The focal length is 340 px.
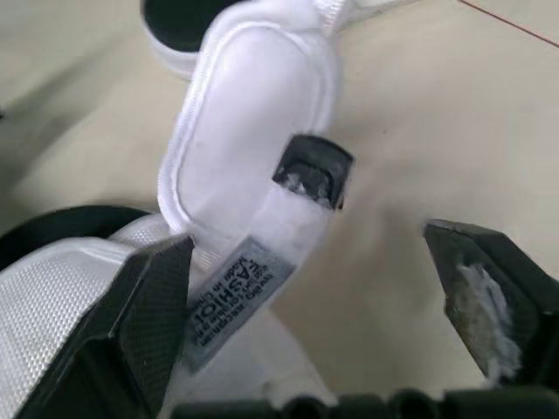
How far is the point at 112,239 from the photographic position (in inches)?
4.84

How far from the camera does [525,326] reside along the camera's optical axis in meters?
0.061

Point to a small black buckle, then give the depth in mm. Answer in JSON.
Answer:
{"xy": [314, 171], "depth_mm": 89}

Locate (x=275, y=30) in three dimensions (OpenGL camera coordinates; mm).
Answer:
(-2, 67, -125)

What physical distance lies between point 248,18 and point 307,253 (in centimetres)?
9.1

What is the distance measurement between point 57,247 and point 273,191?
0.081 m

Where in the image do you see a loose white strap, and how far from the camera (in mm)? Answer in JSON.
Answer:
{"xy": [295, 222], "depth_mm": 86}

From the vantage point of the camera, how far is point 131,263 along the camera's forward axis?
0.241ft

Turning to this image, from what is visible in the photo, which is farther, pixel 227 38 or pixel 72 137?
pixel 72 137

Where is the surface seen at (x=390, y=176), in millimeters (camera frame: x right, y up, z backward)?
(51, 16, -159)

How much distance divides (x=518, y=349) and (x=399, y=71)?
0.159m

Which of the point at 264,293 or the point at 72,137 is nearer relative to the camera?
the point at 264,293

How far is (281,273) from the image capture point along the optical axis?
8.3cm

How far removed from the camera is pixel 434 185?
15.7cm

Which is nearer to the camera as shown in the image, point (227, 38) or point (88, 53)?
point (227, 38)

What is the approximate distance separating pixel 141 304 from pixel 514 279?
0.072 meters

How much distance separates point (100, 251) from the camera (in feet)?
0.369

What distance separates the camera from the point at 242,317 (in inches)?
3.30

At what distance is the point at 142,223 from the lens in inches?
4.86
